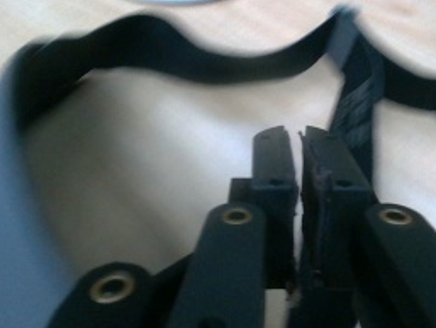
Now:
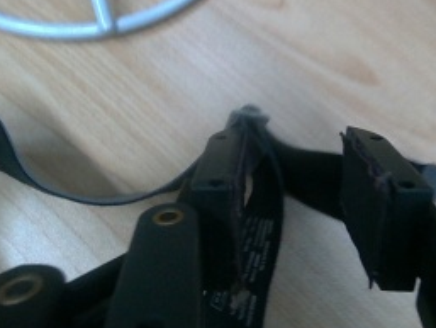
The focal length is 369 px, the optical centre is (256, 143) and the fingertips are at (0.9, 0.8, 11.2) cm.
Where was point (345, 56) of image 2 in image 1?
[385, 0]
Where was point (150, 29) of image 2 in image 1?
out of view
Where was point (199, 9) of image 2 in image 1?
out of view
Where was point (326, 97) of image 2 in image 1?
[376, 25]
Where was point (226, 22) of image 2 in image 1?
out of view
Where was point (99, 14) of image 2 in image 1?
out of view
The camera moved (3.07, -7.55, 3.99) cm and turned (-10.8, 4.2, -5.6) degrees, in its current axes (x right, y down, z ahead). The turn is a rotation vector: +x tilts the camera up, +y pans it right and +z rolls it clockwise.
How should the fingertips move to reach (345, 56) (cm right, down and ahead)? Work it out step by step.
Match in image 1: (385, 0)
Lens distortion: small
With the camera's turn undone = (385, 0) rotated by (10.8, -4.2, 5.6) degrees = (383, -69)
Parallax in y = -69 − 56 = -125 px
Pixels from centre = -69 − 143 = -212 px
Depth = (focal length × move down − pixels from centre × move ahead) / parallax = (369 × (-7.55) − (-212) × 3.99) / (-125) = (-2785.95 − (-845.88)) / (-125) = -1940.07 / (-125) = 15.5 cm
Right of the camera = (x − centre x) × depth / focal length = (345 − 256) × 15.5 / 369 = 3.7 cm
Down from the camera = (y − centre y) × depth / focal length = (56 − 143) × 15.5 / 369 = -3.7 cm
From the fingertips = (right, down, depth) − fingertips = (3.7, -3.7, 15.5) − (0.9, 0.8, 11.2) = (2.8, -4.5, 4.3) cm
Would the fingertips close on that exact spot? no
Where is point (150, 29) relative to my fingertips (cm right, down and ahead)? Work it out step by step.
Match in image 1: out of view, so can't triangulate
Depth by eye ≈ 14.4 cm
Right of the camera = (x − centre x) × depth / focal length = (150 − 256) × 14.4 / 369 = -4.1 cm
Down from the camera = (y − centre y) × depth / focal length = (29 − 143) × 14.4 / 369 = -4.4 cm
From the fingertips = (right, down, depth) − fingertips = (-4.1, -4.4, 14.4) − (0.9, 0.8, 11.2) = (-5.0, -5.2, 3.2) cm
Would the fingertips close on that exact spot? no
